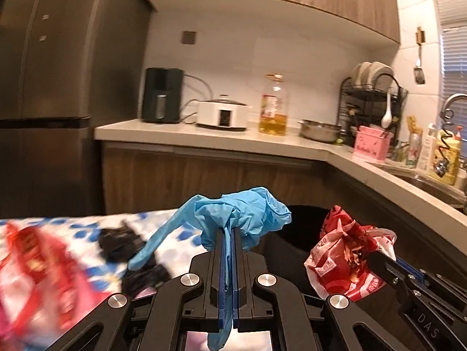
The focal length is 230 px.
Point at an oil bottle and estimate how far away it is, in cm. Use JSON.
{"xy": [272, 106], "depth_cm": 118.1}
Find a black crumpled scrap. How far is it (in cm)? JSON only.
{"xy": [119, 246], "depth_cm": 33.3}
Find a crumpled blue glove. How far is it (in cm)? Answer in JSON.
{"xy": [243, 215], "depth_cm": 13.1}
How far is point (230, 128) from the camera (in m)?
1.14
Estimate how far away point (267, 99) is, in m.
1.18
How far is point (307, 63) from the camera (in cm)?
132.3
